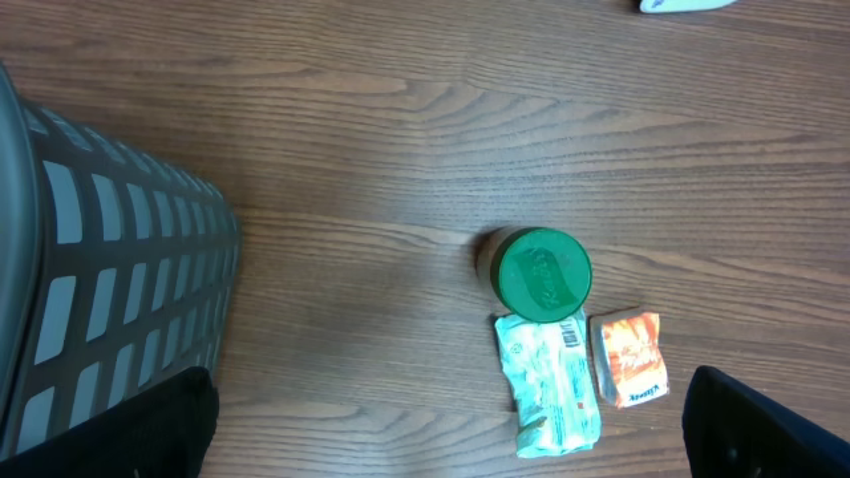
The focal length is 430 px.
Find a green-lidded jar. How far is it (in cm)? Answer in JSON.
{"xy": [535, 271], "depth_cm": 29.4}
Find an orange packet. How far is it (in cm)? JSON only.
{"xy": [624, 337], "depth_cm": 35.7}
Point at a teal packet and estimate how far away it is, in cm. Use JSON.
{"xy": [541, 347], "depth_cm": 35.7}
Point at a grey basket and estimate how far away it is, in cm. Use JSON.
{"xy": [122, 234], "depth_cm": 15.9}
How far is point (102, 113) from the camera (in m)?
0.356
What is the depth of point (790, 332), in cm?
39.4
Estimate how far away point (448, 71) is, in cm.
36.9
